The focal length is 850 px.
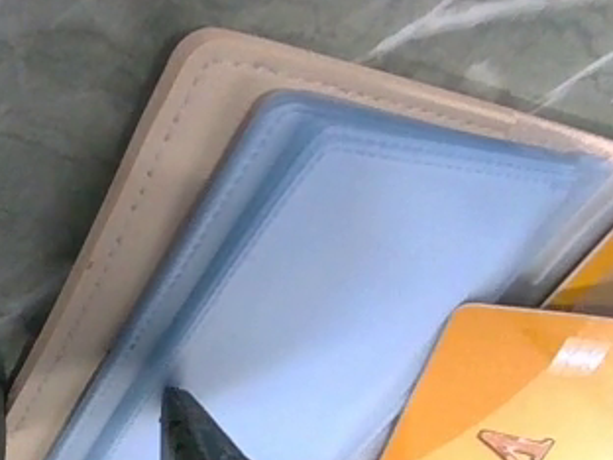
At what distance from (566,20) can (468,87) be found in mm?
16

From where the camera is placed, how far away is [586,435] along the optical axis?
0.19 m

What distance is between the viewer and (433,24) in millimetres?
128

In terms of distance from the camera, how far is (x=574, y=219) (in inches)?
6.29

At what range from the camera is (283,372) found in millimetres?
156

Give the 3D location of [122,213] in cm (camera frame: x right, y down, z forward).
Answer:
(-2.7, -0.3, 12.1)

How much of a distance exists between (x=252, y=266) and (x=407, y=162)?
0.03 meters

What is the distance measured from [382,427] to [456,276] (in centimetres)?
4.4

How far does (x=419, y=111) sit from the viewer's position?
134mm

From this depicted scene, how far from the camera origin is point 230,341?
0.14 m

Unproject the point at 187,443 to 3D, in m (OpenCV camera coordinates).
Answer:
(-0.016, 0.028, 0.109)

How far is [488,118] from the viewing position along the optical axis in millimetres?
142

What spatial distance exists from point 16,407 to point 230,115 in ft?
0.22

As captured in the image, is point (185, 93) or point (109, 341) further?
point (109, 341)

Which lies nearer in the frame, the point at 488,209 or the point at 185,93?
the point at 185,93

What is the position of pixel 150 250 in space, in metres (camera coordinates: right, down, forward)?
(-0.024, 0.003, 0.128)

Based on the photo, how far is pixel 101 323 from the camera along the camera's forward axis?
0.13m

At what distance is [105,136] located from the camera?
117 mm
